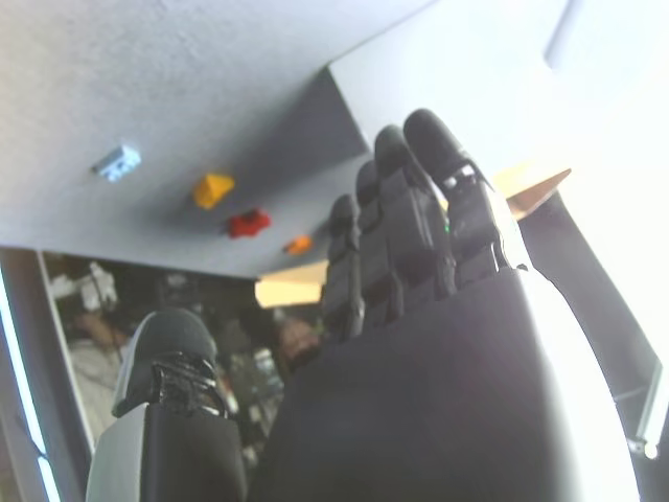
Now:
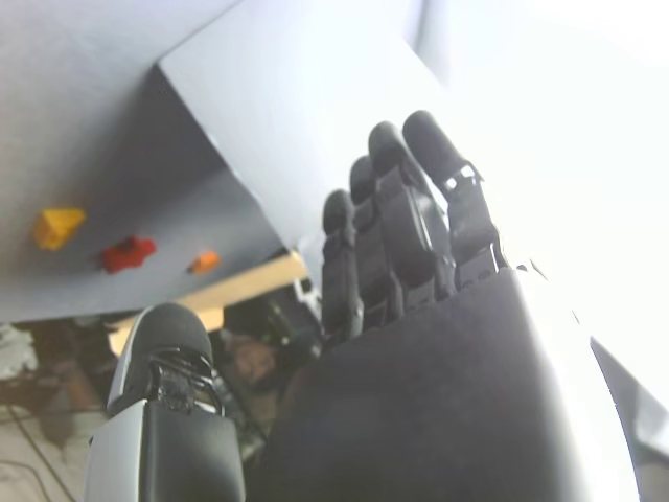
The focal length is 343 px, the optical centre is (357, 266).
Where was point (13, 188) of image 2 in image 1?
[194, 153]
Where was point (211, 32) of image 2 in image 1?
[375, 45]
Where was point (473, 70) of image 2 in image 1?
[594, 96]
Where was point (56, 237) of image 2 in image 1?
[212, 199]
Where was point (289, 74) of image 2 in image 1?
[436, 85]
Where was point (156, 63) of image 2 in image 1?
[326, 66]
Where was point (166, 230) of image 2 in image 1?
[282, 209]
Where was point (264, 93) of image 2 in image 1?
[413, 99]
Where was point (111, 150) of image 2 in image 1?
[269, 133]
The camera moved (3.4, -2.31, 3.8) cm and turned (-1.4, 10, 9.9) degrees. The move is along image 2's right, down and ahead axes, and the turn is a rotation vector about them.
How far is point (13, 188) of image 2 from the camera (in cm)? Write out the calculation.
In image 1: (194, 153)
Lens distortion: too large to triangulate
Depth ≈ 24.9 cm
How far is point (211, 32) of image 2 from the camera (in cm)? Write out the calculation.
In image 1: (375, 45)
Lens distortion: small
Corrected for the turn = (375, 45) rotated by (1.4, -10, -9.9) degrees = (275, 35)
Disparity in x = 275 - 211 = 64 px
Pixels from centre = 275 - 357 = -82 px
Depth = (focal length * move right - pixels from centre * move ahead) / disparity = (343 * 3.4 - (-82) * 3.8) / 64 = (1166.2 - (-311.6)) / 64 = 1477.8 / 64 = 23.1 cm
